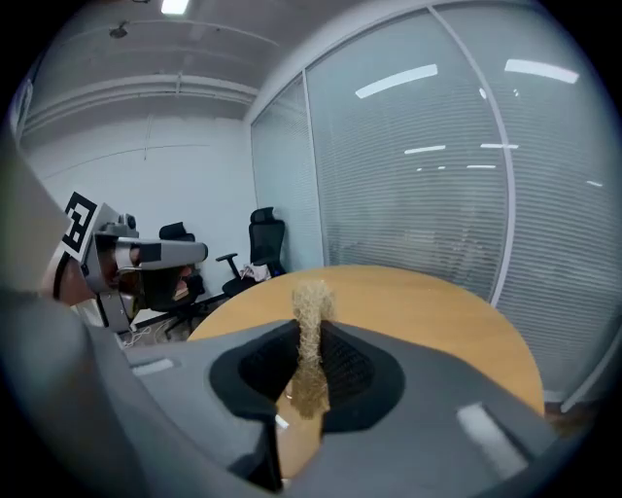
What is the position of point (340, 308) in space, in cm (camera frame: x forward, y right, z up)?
(46.4, 9.4, -20.1)

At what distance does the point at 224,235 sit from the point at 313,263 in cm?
130.7

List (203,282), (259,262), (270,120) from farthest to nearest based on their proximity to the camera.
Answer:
(203,282)
(270,120)
(259,262)

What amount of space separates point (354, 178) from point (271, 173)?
101.6 cm

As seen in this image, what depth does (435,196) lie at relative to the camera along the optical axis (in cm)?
54.6

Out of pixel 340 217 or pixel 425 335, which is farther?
pixel 340 217

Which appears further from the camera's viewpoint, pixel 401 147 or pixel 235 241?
pixel 235 241

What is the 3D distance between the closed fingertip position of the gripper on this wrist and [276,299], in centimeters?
49.1

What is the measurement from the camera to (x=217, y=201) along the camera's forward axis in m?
1.674

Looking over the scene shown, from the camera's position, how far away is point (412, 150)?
1.839 feet

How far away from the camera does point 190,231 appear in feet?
4.977

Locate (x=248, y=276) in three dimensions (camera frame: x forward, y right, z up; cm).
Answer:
(150.3, -69.5, -30.6)

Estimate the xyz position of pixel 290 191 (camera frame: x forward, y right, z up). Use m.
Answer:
(1.313, -0.209, 0.536)

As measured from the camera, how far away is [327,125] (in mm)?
869

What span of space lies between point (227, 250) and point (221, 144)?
149.4cm

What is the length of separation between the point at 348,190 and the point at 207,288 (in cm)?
207.6

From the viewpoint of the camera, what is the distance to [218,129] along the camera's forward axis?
1525 millimetres

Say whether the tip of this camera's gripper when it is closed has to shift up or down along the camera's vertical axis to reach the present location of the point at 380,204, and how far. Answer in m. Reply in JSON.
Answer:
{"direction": "up", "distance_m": 0.299}

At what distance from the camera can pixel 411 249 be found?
68.9cm

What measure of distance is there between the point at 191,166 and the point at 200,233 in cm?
88.6

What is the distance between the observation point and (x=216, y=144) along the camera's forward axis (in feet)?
5.088

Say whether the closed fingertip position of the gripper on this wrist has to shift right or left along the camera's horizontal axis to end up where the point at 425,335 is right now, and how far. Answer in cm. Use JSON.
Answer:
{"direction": "right", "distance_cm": 30.0}

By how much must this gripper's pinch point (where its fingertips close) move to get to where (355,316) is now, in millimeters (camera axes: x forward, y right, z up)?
(310, 138, -155)

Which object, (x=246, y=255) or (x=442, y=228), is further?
(x=246, y=255)

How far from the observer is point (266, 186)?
1594 millimetres

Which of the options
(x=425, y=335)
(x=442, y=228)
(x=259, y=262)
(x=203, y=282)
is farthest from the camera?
(x=203, y=282)

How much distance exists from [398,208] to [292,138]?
1.089 meters
